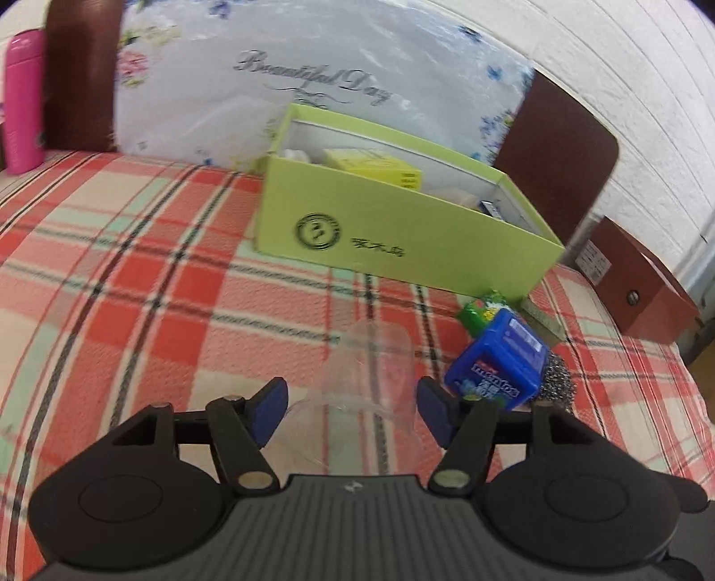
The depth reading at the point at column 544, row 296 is 0.369 m.
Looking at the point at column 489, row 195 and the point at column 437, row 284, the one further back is the point at column 489, row 195.
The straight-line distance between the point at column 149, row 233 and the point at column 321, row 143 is 0.209 m.
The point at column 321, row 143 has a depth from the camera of 0.339 m.
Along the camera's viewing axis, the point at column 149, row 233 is 0.235 m out.
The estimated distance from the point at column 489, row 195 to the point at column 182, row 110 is 0.397 m.
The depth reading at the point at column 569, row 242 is 0.461 m.
